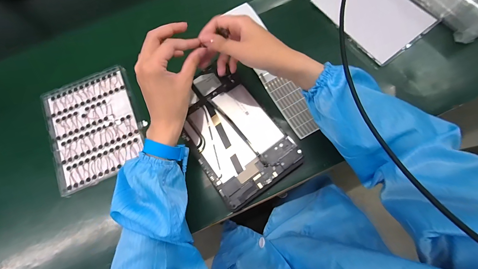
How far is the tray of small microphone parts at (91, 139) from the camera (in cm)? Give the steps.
Edge pixels: (76, 81), (107, 178)
Actual span ≈ 19.8 cm
Span in the image = √((107 − 76)² + (178 − 81)²) = 102 px
Focal length ≈ 220 px
Distance from the camera = focal length × actual span / span in the image = 220 × 19.8 / 102 = 42.7 cm
